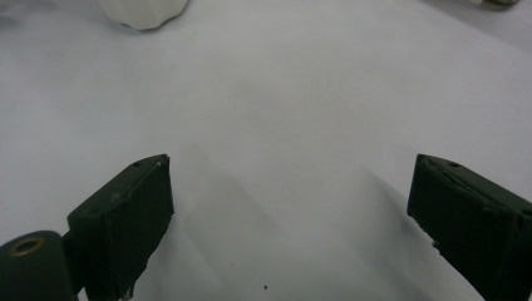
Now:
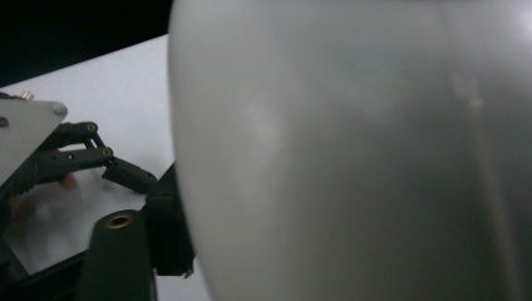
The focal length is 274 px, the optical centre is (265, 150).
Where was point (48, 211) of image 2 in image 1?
out of view
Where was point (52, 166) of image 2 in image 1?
moved
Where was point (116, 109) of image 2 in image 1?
out of view
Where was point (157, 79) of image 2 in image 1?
out of view
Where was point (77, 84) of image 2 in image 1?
out of view
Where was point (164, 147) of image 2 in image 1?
out of view
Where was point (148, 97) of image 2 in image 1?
out of view
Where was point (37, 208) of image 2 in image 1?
out of view
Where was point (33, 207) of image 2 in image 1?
out of view
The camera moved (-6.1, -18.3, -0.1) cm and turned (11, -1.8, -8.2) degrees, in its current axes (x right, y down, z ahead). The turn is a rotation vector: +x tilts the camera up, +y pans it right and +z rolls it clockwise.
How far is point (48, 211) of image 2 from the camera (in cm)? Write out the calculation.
In image 1: out of view, so can't triangulate
Estimated depth ≈ 22.6 cm
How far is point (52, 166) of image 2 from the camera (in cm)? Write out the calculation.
In image 1: it moved, so can't triangulate
Estimated depth ≈ 17.8 cm
